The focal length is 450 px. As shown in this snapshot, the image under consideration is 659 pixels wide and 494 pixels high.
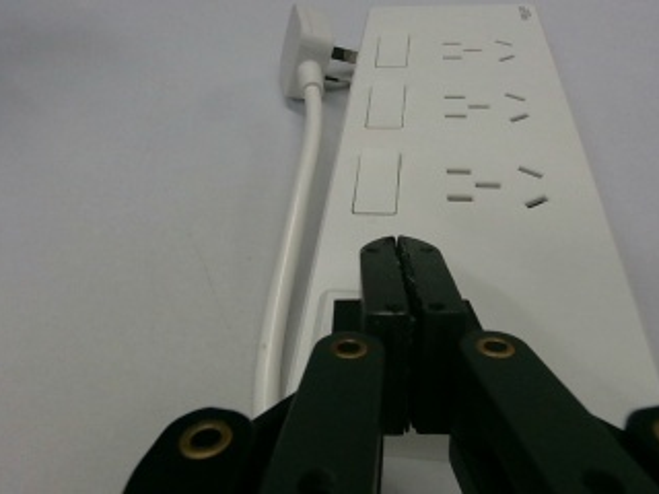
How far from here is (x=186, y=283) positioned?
0.160 m

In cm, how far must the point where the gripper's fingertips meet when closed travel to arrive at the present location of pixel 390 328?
3.8

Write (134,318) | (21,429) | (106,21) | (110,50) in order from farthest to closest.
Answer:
(106,21) > (110,50) > (134,318) > (21,429)

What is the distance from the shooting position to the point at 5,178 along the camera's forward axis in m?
0.211

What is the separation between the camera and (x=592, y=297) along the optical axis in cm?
11.1

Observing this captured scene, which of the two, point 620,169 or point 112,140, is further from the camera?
point 112,140

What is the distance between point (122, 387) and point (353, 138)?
11.1 cm

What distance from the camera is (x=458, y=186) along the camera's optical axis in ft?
0.463

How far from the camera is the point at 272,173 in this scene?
193mm

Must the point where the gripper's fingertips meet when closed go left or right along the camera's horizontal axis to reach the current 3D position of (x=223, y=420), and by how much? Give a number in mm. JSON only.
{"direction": "left", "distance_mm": 30}

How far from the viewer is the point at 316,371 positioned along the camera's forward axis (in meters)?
0.065

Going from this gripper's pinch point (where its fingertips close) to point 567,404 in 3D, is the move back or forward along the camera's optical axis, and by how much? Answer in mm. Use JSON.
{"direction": "back", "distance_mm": 56}

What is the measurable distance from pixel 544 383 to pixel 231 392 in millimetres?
95

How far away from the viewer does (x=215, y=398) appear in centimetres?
13.1

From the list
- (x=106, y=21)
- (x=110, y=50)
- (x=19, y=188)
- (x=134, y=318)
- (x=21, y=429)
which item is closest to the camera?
(x=21, y=429)

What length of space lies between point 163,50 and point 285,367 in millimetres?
232

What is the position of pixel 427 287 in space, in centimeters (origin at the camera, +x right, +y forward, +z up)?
(1.8, 8.0, -0.7)

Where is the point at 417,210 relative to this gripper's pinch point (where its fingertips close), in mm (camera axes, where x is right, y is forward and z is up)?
(11, 25, 18)

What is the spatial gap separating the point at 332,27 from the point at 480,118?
155 millimetres

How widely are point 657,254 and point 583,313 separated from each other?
6.3cm

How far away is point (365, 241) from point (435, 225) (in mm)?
22

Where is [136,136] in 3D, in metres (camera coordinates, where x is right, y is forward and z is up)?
(-0.092, 0.222, 0.053)

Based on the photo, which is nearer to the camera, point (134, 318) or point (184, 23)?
point (134, 318)

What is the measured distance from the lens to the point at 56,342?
0.150 m

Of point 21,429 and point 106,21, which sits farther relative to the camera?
point 106,21

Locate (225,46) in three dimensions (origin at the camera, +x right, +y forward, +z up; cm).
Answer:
(-6.3, 27.5, 12.2)

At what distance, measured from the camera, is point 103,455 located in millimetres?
125
